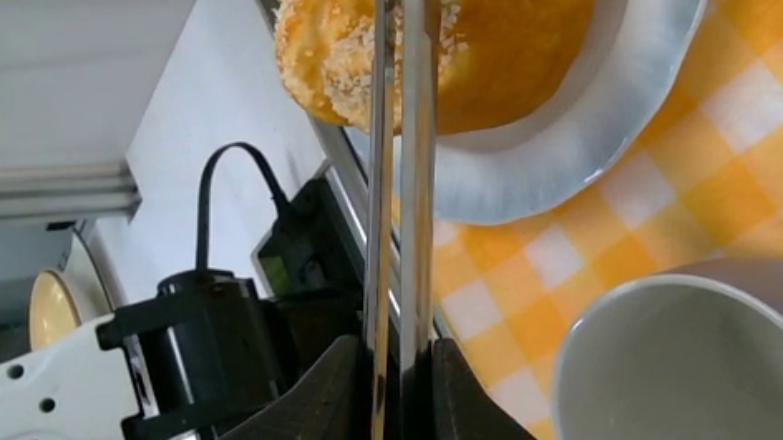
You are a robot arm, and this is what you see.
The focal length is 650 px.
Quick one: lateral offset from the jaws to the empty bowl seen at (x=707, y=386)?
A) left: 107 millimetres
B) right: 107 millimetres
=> B)
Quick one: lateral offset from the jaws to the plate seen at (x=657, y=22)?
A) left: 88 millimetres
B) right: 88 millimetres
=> B)
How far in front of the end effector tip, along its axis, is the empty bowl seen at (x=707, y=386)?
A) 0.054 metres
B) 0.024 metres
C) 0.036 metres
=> C)
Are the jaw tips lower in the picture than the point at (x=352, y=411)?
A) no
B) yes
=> A)
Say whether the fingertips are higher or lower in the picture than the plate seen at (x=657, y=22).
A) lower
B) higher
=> A)
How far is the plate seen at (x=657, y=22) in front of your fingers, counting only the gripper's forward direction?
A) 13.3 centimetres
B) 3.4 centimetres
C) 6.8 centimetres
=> A)
